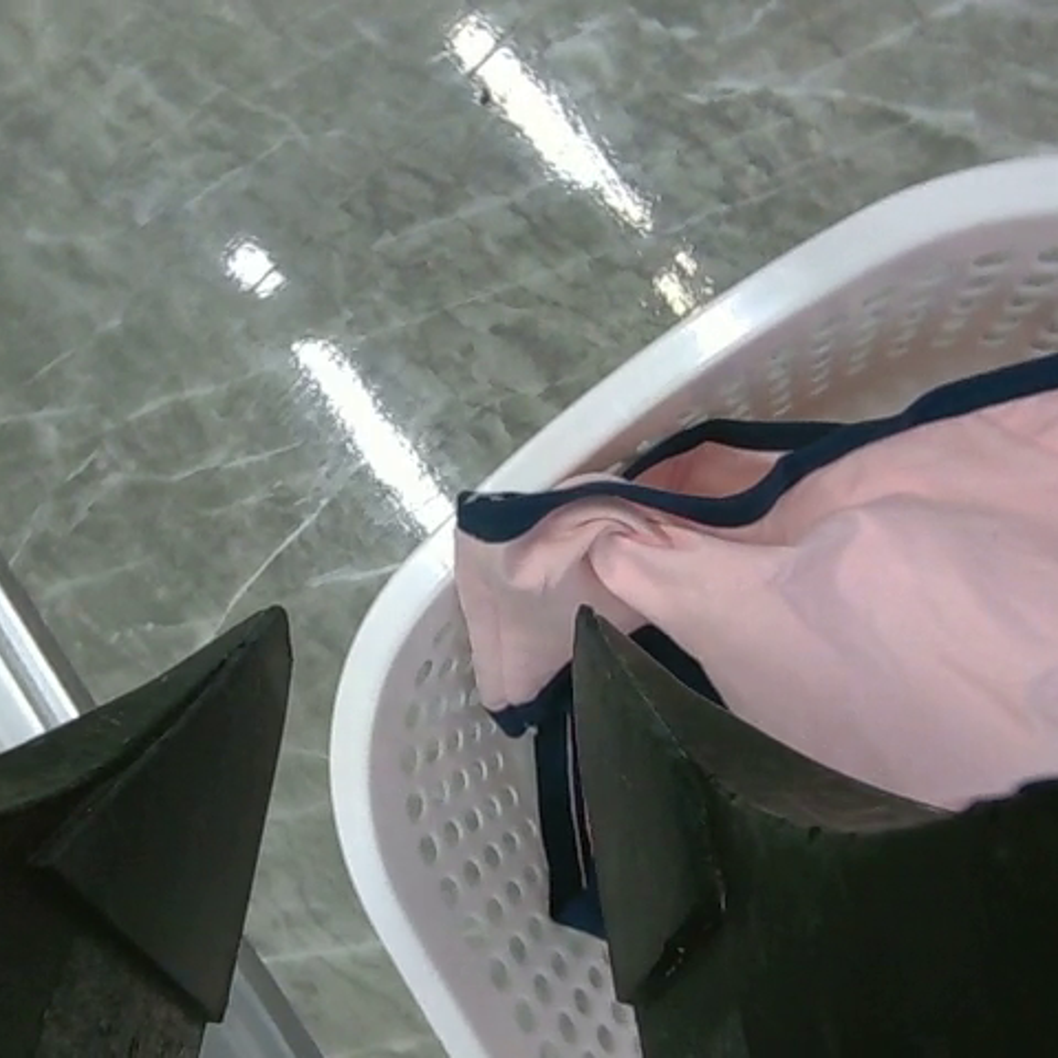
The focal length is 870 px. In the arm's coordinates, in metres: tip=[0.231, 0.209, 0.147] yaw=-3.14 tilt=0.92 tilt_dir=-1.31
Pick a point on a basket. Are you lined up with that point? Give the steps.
Basket: pixel (977, 270)
Spot straight below the gripper: (509, 604)
Error right in the image ≈ 0.099 m
Error up in the image ≈ 0.073 m
Image right, in the arm's axes = (cos(yaw), sin(yaw)) = (cos(-3.14), sin(-3.14)) = (-1.000, -0.002)
Image up, in the arm's axes = (-sin(yaw), cos(yaw)) = (0.002, -1.000)
Move = error right × image right + error up × image up = 0.099 × (-1.000, -0.002) + 0.073 × (0.002, -1.000) = (-0.099, -0.073) m
New position = tip + move = (0.231, 0.209) + (-0.099, -0.073) = (0.132, 0.136) m
Length of the move = √((-0.099)² + (-0.073)²) = 0.123 m
Lined up (within 0.02 m)? 0.123 ≥ 0.02, so no
